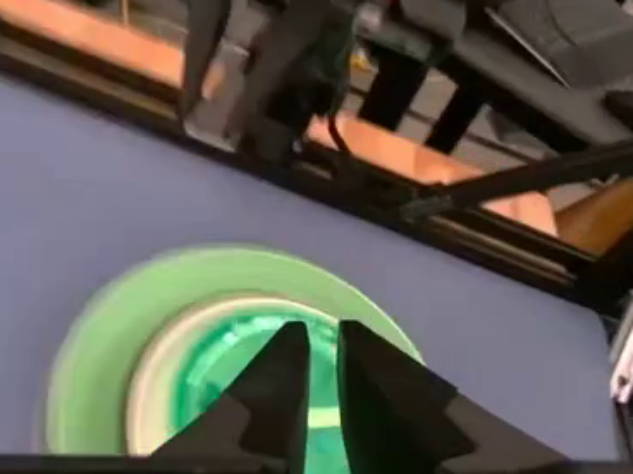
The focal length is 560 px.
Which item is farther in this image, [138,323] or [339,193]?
[339,193]

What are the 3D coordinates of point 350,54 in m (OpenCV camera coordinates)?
(0.017, -0.097, 0.300)

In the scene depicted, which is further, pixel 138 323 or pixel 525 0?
pixel 525 0

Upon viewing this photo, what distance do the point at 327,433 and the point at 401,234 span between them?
0.25m

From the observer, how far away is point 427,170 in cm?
64.7

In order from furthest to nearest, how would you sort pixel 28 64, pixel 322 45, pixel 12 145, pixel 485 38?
pixel 485 38
pixel 28 64
pixel 12 145
pixel 322 45

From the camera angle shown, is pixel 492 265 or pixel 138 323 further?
pixel 492 265

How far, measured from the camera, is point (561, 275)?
0.59 meters

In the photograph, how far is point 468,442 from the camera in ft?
0.20

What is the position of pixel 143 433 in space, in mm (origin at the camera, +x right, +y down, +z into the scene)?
(-97, 110, 300)

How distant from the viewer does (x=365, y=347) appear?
0.09 metres

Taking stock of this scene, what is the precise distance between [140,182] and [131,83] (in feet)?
0.45

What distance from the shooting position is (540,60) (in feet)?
2.69

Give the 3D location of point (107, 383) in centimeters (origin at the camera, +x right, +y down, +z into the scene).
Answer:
(-12.4, 8.7, 31.7)

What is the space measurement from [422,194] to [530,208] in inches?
7.86

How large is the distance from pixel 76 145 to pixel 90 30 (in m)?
0.19

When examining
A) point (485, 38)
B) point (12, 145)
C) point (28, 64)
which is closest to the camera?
point (12, 145)

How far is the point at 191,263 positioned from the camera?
39.5 cm

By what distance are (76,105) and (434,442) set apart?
1.748 feet

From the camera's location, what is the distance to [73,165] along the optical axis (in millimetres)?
461

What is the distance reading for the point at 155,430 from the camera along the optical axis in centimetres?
30.5

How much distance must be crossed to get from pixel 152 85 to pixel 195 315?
299 millimetres

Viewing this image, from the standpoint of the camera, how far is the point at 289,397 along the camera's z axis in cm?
7.2
